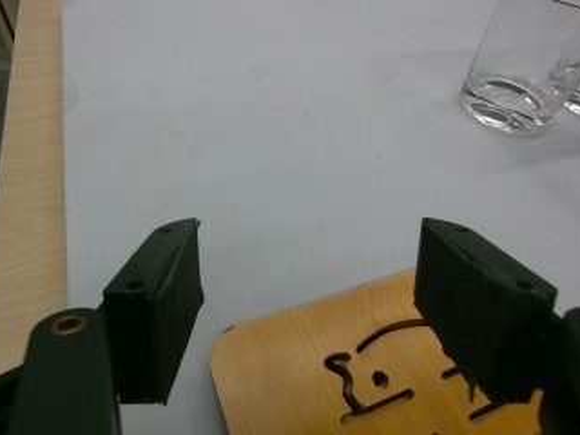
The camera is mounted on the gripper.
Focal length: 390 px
is the point at [339, 115] closer than 0.5 m to the camera
(yes/no)

Yes

Say the depth of the point at [229, 86].

The point at [229, 86] sits about 0.277 m away.

Out of the point at [87, 216] and the point at [136, 319], which one is the farther away?

The farther one is the point at [87, 216].

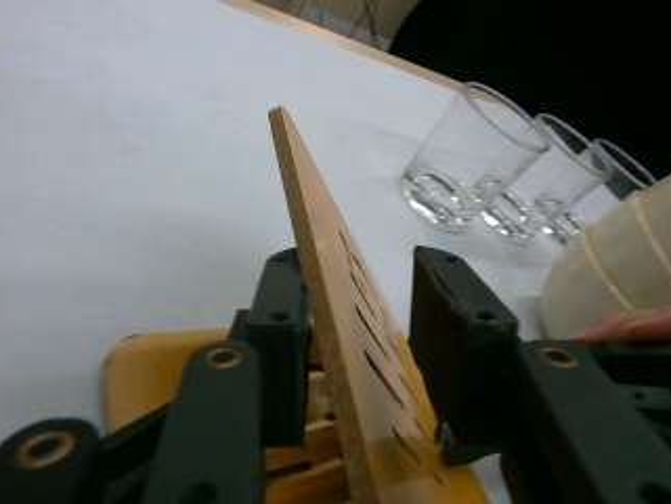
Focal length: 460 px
is the point at [617, 358] closer than 0.5 m to the camera
(yes/no)

Yes

Say the depth of the point at [634, 183].

The point at [634, 183] sits about 0.383 m away.

Out of the point at [233, 204] and the point at [456, 131], which one is the farther away?

The farther one is the point at [456, 131].

